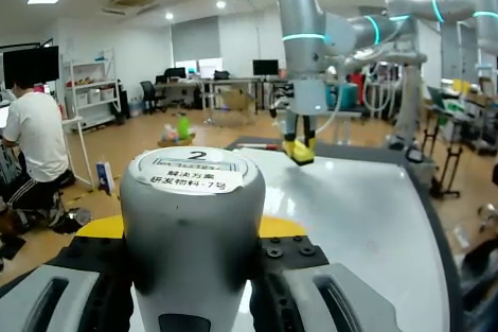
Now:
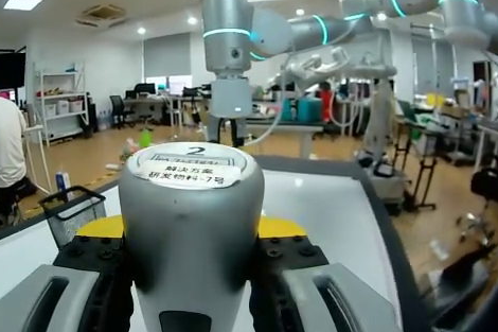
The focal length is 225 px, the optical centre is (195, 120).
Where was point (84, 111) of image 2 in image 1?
[115, 99]
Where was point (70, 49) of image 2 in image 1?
[98, 38]
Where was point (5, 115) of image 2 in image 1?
[46, 109]
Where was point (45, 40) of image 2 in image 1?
[71, 31]
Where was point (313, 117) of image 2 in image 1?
[350, 102]
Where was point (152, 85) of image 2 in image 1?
[182, 69]
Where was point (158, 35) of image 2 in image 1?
[186, 19]
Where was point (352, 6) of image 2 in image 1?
[398, 8]
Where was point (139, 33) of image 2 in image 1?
[167, 18]
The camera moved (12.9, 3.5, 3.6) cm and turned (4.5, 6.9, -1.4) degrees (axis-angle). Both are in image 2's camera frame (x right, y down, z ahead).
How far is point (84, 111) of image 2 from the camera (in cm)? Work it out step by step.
Same point in image 1: (115, 99)
Lens distortion: too large to triangulate
Estimated depth ≈ 464.2 cm
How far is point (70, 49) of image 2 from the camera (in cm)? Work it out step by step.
Same point in image 1: (98, 38)
Lens distortion: too large to triangulate
Estimated depth ≈ 444.9 cm
